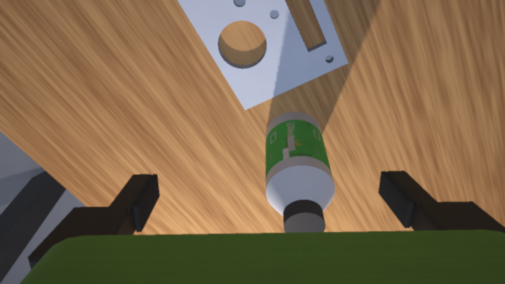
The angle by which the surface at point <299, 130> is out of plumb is 0°.
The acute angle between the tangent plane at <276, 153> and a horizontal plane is 90°.
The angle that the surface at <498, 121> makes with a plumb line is 90°.
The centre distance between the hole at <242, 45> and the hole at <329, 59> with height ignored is 7 cm.
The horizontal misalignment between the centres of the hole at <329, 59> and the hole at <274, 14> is 6 cm.
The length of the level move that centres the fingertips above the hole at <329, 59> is 5 cm.
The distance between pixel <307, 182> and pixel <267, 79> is 10 cm.
